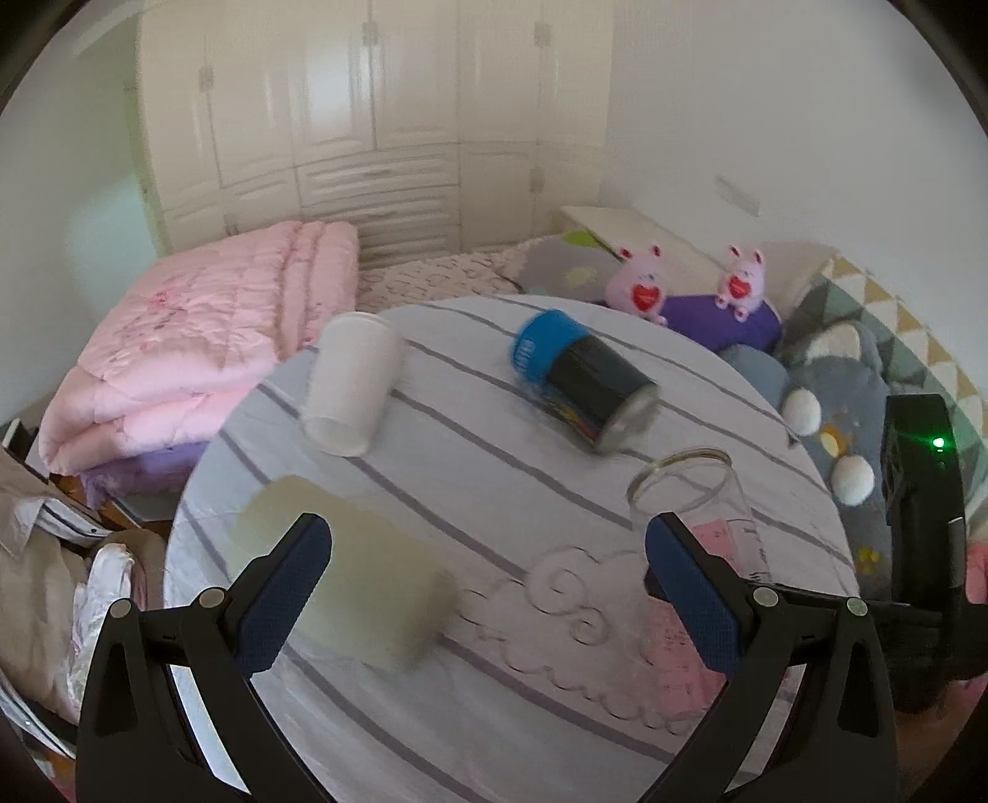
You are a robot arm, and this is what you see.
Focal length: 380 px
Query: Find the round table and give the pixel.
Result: <469, 495>
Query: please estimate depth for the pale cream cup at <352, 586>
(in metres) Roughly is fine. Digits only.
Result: 0.14
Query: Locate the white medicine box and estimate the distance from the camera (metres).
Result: no white medicine box in view
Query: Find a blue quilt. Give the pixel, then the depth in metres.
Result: not in the image
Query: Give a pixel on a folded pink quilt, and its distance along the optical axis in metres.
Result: <196, 346>, 0.64 meters
